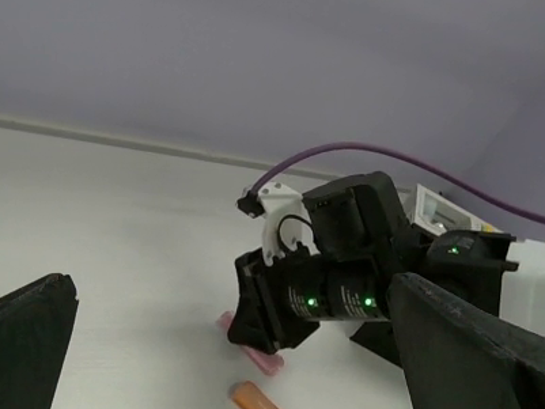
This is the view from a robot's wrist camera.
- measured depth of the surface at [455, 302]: 0.12 metres
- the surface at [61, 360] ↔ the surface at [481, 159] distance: 1.05 metres
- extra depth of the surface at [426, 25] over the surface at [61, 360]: 0.68 metres
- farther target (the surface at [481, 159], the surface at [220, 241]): The surface at [481, 159]
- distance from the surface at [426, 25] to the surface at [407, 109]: 0.15 metres
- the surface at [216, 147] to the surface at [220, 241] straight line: 0.22 metres
